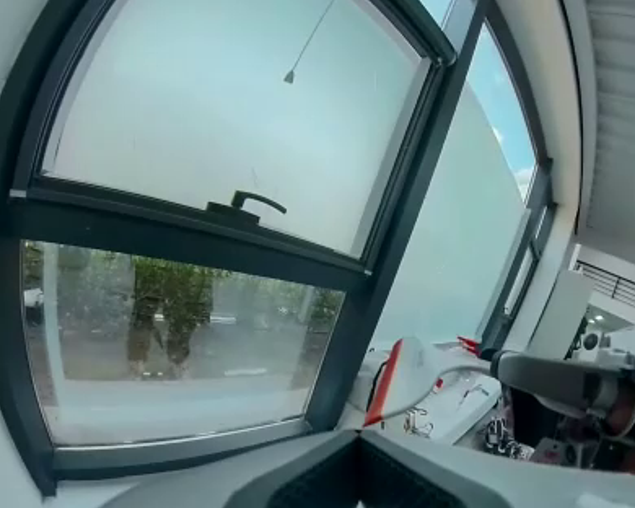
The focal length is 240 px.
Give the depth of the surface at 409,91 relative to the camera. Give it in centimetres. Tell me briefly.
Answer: 74 cm or so.
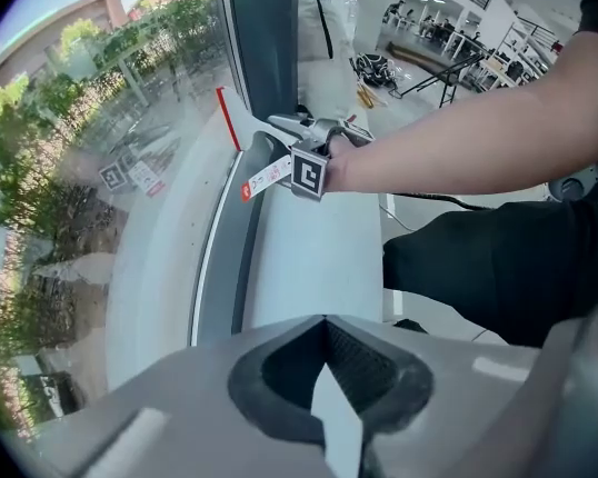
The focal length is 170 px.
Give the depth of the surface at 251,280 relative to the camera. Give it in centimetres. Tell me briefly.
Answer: 36 cm or so.
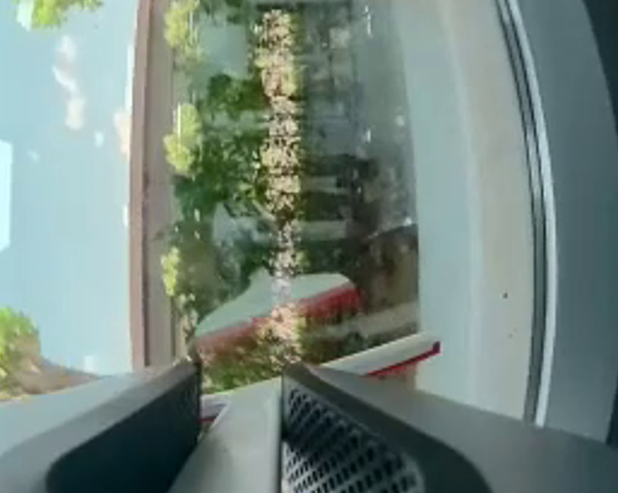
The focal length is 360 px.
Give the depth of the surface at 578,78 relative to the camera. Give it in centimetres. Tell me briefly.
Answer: 22 cm or so.
